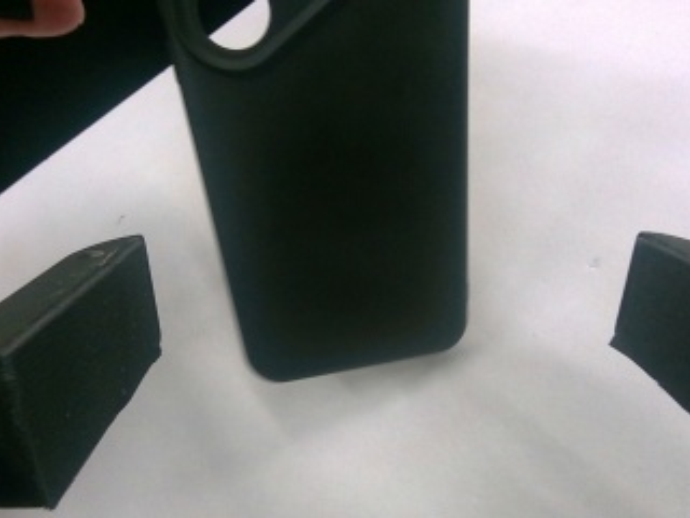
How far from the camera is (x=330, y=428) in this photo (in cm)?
17.5

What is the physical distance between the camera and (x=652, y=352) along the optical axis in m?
0.078

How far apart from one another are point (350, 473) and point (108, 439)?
4.55 inches

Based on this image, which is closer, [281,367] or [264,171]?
[264,171]

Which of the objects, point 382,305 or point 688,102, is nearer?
point 382,305

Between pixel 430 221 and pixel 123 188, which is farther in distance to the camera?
pixel 123 188

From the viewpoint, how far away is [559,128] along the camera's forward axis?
22.4 centimetres

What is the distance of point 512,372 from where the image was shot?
0.535 feet

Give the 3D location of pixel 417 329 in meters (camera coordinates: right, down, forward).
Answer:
(0.024, 0.023, 0.155)

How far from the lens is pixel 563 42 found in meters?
0.262

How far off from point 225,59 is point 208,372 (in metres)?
0.141

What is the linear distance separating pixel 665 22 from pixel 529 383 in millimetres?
216

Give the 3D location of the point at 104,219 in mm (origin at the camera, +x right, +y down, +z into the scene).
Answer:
(-162, -27, 317)

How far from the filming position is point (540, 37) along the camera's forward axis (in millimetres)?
272

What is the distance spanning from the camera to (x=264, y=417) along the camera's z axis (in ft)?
0.614

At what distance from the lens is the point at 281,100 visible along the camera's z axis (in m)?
0.121

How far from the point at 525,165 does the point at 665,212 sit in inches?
2.42

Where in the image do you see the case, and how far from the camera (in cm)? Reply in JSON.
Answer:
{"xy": [328, 182], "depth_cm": 13.1}
